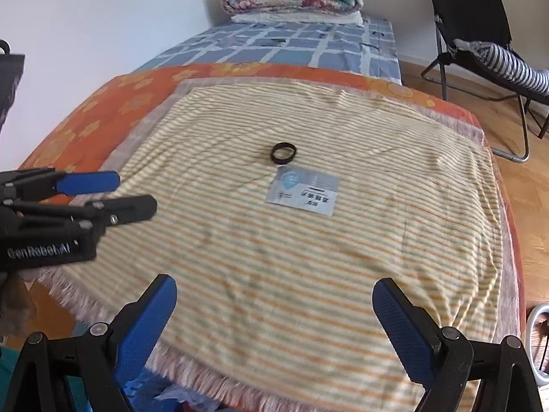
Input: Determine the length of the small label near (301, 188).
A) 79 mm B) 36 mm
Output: A
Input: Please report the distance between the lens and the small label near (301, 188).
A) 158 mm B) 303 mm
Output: B
